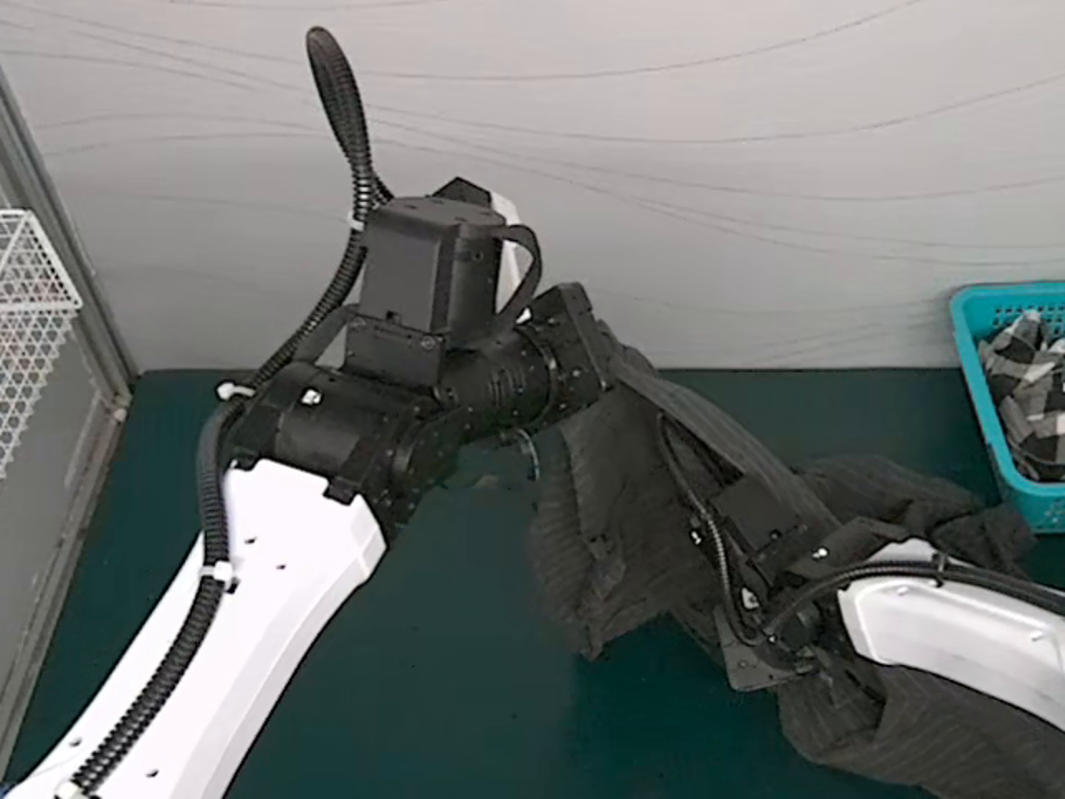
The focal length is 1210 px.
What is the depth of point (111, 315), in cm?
122.2
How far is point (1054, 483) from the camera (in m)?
1.061
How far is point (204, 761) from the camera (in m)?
0.462
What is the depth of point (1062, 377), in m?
1.111
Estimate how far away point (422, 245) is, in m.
0.556
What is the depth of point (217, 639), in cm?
47.6
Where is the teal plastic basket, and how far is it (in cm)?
(1039, 505), 106.0 cm
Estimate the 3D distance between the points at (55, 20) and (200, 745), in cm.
78.2
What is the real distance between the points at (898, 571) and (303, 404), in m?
0.334
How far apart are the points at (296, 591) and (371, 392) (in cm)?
11.6
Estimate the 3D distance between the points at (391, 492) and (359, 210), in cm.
13.9
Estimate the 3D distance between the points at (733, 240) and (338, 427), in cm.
72.7
